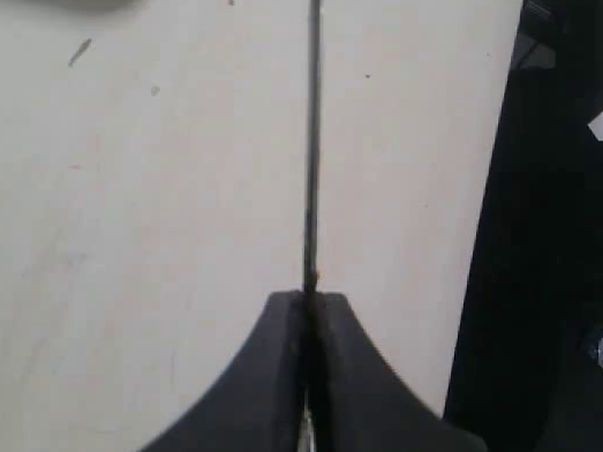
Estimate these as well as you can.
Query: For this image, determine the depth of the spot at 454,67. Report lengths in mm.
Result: about 305 millimeters
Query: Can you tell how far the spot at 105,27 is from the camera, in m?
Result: about 0.226 meters
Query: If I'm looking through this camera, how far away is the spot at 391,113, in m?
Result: about 0.286 meters
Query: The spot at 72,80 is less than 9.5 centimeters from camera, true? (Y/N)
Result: N
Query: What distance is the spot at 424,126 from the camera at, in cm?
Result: about 29.5 centimeters
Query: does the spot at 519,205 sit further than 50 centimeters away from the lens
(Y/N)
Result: N
